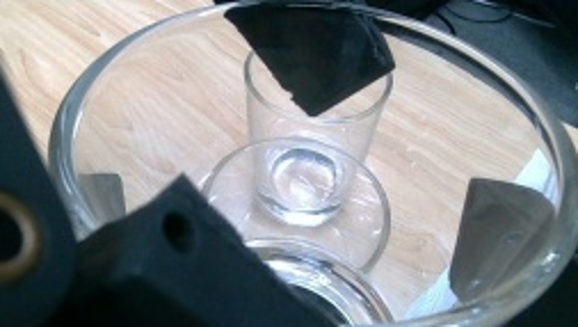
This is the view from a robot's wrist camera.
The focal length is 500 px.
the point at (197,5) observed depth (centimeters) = 44.8
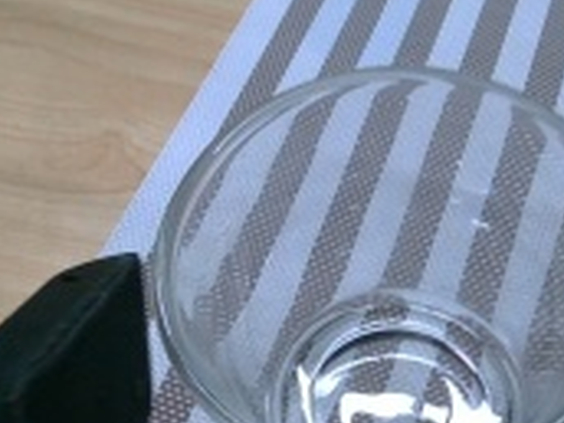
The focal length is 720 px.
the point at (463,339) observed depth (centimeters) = 17.5
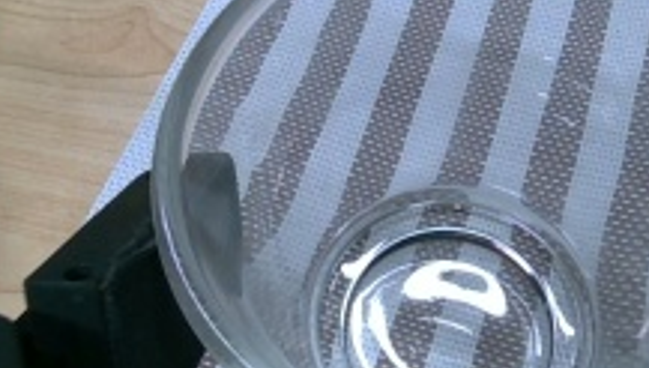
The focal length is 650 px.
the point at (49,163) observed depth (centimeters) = 18.5
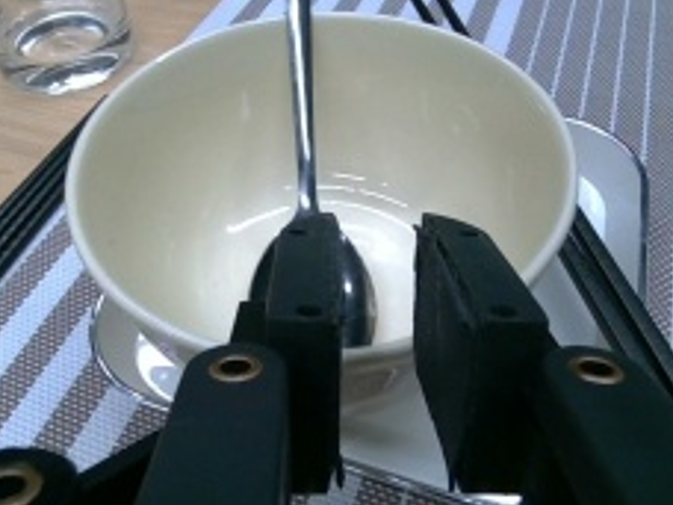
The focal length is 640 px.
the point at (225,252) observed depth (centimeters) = 20.2
